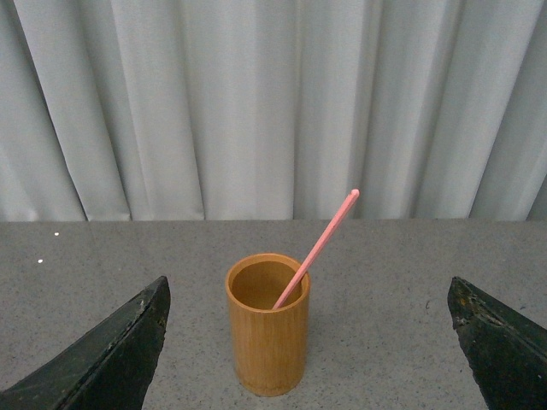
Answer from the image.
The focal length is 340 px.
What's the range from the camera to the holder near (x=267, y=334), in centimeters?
30.5
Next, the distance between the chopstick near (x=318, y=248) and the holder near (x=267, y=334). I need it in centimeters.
9.0
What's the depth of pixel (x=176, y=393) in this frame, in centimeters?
35.7
